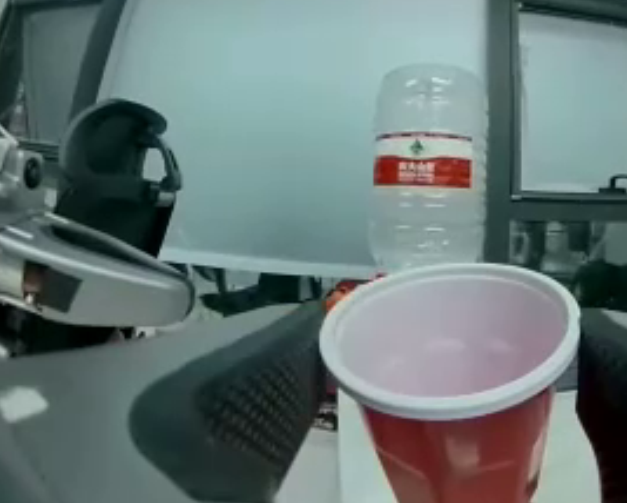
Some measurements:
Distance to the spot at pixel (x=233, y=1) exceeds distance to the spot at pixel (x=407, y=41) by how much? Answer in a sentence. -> Relative to the camera, the spot at pixel (x=233, y=1) is deeper than the spot at pixel (x=407, y=41) by 17.8 cm.
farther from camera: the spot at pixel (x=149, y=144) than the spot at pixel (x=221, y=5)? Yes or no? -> no
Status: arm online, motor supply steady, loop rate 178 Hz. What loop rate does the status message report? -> The reported loop rate is 178 Hz.
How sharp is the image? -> Somewhat soft and blurry.
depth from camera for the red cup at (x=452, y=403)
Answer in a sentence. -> The range from the camera to the red cup at (x=452, y=403) is 7.0 cm.
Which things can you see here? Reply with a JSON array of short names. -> ["red cup with white rim", "large clear plastic bottle", "gripper fingers", "pale panel", "grey machinery", "black object", "dark frame"]
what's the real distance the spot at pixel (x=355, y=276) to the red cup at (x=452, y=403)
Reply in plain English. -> Straight-line distance, the spot at pixel (x=355, y=276) to the red cup at (x=452, y=403): 118.7 cm.
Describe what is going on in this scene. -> A gripper with dark, textured fingers is around a red cup with a white rim. Behind it are a large clear plastic bottle with a red and white label and a pale panel. Grey machinery and a black object are visible on the left.
